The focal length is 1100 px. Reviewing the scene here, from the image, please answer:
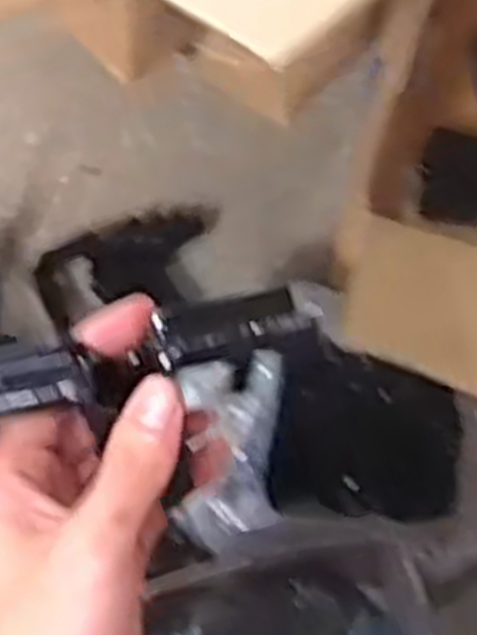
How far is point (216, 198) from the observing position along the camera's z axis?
3.158ft

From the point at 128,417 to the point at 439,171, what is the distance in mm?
589

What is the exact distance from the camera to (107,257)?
0.913 m

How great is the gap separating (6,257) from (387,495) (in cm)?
38.3

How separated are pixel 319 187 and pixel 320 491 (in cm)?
28.5

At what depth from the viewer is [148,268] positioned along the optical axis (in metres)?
0.912

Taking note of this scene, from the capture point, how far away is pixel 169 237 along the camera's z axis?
918 mm

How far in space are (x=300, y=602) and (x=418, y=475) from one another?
141 mm

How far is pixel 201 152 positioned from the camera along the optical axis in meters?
0.971

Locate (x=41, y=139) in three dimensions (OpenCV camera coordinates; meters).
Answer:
(-0.174, -0.155, 0.974)

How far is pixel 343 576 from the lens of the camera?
847 millimetres

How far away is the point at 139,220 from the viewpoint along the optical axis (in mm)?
919

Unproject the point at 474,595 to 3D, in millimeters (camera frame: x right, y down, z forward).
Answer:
(180, 212, 836)

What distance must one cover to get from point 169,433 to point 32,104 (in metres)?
0.679

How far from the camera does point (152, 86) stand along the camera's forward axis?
979mm

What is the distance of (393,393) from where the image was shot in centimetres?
87.7

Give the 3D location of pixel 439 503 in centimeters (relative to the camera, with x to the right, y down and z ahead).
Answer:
(15.9, 14.8, 87.4)

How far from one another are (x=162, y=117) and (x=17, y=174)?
135 mm
